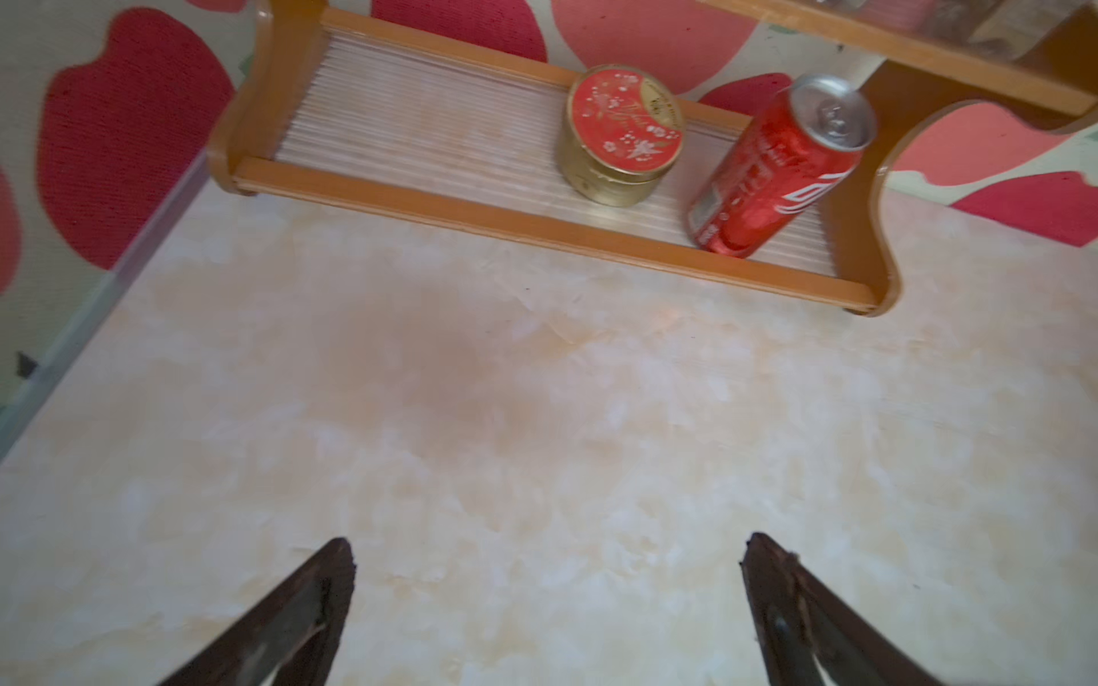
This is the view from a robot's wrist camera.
How wide is the round red-lidded tin from the gripper's point of view? Use cm.
9.6 cm
Based on this photo, what's the distance between the round red-lidded tin near (621, 135) and the red can near (773, 172)? Use cm.
11.1 cm
Find the depth of the red can. Use cm.
23.5 cm
So how far away from us is the round red-lidded tin in this picture? Use cm.
29.3 cm
